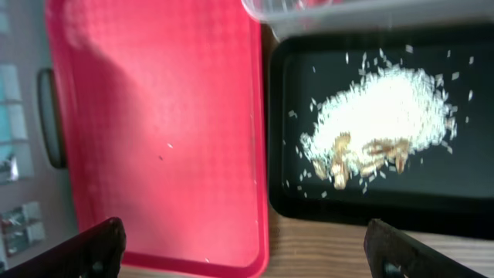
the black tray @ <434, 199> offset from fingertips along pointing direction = 141 millimetres
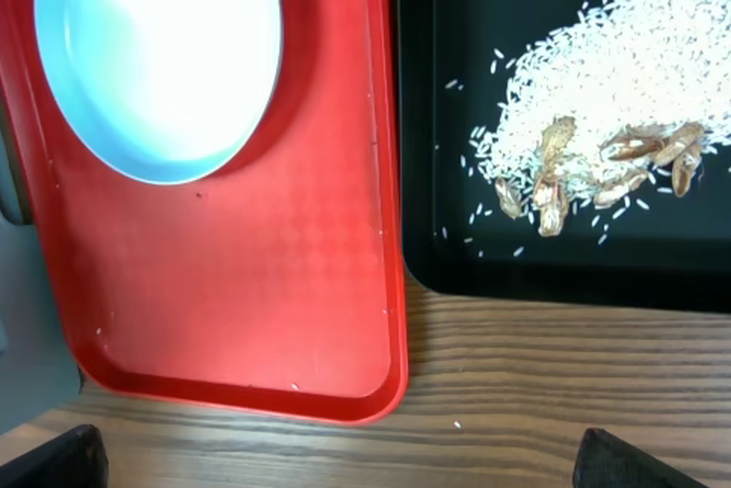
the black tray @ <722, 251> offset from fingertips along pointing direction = 159 millimetres
